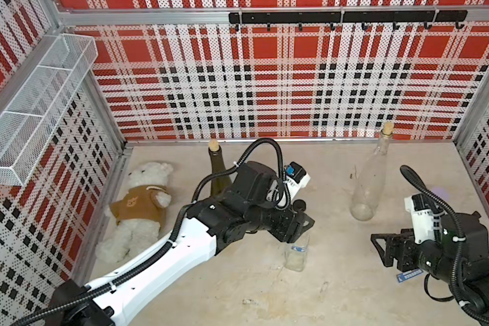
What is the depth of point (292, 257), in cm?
95.2
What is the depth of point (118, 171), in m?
1.19
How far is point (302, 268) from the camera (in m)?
0.93
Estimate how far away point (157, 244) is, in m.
0.51
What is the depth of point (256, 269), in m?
0.94
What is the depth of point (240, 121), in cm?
124.4
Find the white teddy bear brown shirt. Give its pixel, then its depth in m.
(138, 216), 0.972 m
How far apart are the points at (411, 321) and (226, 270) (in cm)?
47.6
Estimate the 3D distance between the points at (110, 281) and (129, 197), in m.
0.59
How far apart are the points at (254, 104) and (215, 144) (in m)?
0.46
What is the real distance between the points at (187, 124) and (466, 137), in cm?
95.8
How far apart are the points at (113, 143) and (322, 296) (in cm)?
86.0
